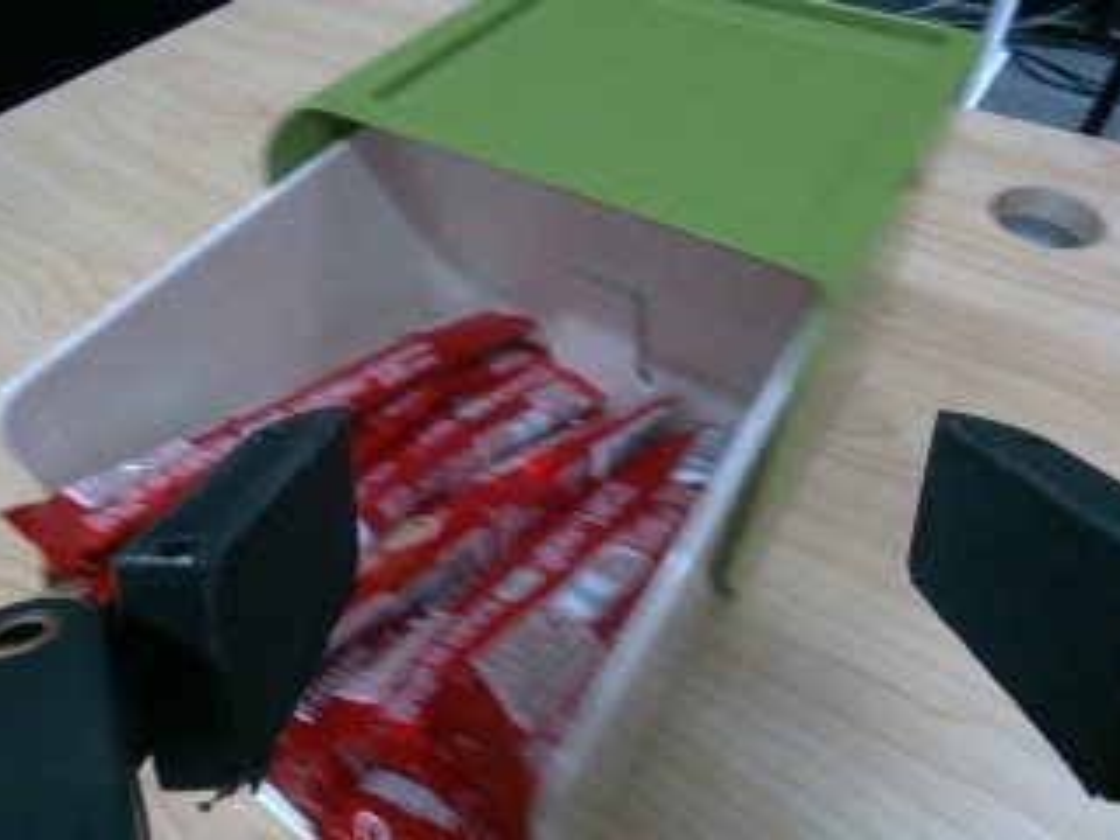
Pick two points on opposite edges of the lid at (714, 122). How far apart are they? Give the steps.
Physical span ≈ 13.8 cm
Edge pixels: (381, 56), (913, 163)
Span in pixels = sqrt((913 - 381)^2 + (163 - 56)^2) = 543 px
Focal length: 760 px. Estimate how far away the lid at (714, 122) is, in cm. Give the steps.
Distance = focal length * physical span / span in pixels = 760 * 13.8 / 543 = 19.3 cm
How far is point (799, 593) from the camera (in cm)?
24.0
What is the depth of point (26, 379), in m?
0.153
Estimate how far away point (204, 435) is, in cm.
18.0
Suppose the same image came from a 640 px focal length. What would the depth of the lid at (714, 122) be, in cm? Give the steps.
Distance = focal length * physical span / span in pixels = 640 * 13.8 / 543 = 16.3 cm
